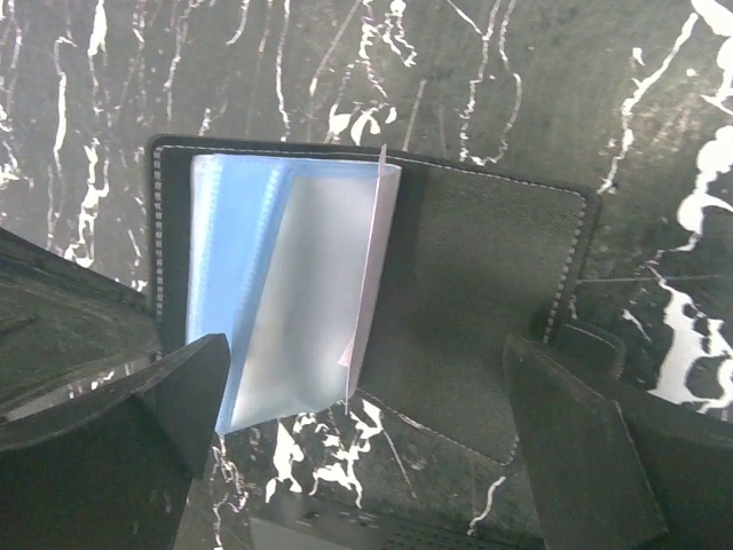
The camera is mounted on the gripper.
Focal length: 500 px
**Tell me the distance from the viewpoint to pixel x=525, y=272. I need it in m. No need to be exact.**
0.17 m

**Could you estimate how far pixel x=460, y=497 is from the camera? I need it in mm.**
195 mm

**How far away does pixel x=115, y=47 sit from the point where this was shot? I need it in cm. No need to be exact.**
27 cm

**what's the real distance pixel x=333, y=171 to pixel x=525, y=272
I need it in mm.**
72 mm

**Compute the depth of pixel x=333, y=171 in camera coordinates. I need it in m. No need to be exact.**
0.15 m

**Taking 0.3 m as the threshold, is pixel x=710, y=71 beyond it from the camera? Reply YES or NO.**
NO

